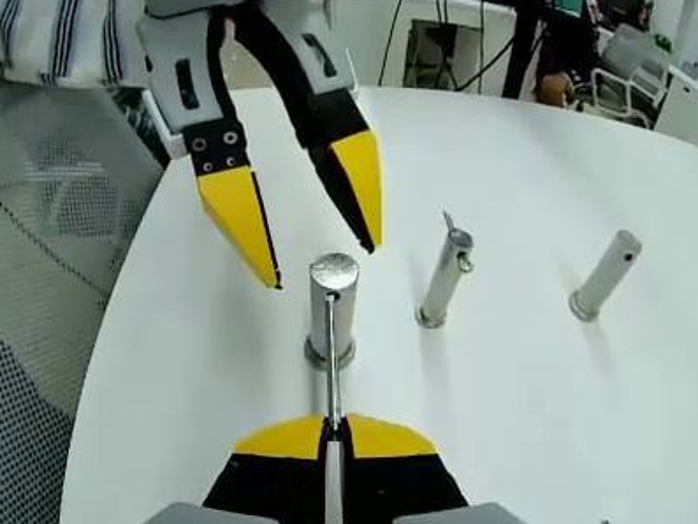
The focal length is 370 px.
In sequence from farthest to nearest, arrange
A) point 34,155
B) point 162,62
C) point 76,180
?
point 76,180, point 34,155, point 162,62

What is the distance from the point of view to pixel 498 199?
29.7 cm

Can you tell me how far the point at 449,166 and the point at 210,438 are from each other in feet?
0.954

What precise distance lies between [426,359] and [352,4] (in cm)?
188.2

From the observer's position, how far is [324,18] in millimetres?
149

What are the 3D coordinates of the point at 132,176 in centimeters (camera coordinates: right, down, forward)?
(-18.3, -7.3, 27.3)

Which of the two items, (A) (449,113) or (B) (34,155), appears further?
(A) (449,113)

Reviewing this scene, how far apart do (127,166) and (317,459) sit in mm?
289

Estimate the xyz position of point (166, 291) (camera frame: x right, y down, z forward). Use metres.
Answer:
(-0.113, 0.019, 0.211)

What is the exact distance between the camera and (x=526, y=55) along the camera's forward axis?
1.975ft

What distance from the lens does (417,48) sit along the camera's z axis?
2.091 meters

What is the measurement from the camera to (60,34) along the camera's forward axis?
0.143m

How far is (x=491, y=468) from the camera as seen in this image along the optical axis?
0.151 meters

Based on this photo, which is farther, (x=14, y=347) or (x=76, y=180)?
(x=76, y=180)

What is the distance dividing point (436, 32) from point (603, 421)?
7.886 ft

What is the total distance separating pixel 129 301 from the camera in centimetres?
20.2

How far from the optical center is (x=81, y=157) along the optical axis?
225 mm

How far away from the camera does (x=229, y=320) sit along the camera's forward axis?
7.89 inches

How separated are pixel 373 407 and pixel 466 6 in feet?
6.248

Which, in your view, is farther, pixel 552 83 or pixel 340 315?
pixel 552 83

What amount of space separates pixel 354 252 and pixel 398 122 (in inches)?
8.15

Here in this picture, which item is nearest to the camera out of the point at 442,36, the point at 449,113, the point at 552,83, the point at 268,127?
the point at 268,127

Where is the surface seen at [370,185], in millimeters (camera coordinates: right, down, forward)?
(9, -31, 148)
